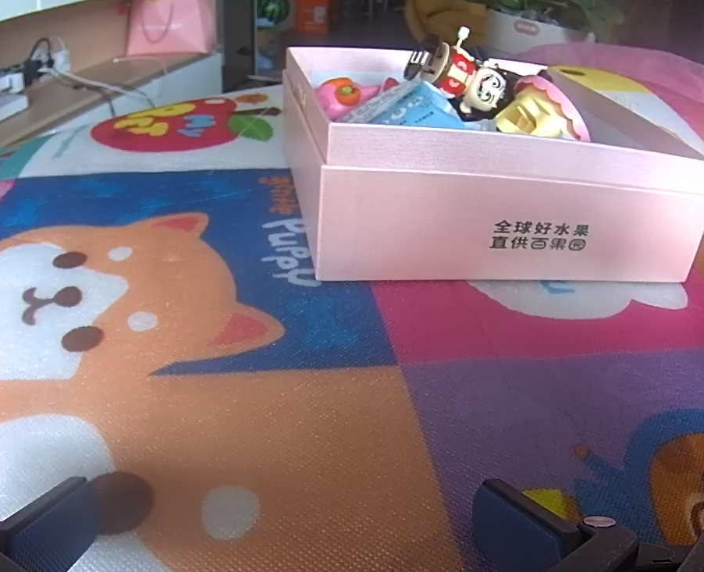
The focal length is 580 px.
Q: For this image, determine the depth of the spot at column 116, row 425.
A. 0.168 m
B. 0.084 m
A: A
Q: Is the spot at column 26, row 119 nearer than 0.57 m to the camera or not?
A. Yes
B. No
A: B
